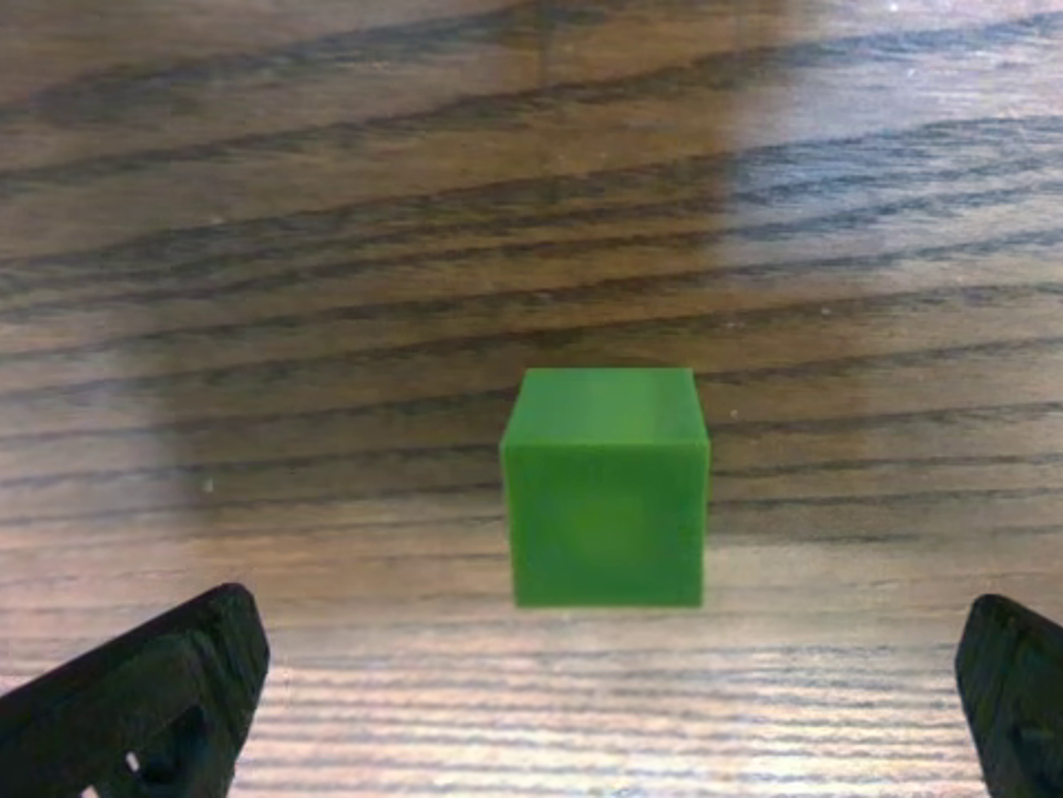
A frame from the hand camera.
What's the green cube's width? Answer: ~25 mm
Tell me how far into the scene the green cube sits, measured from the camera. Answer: ~91 mm
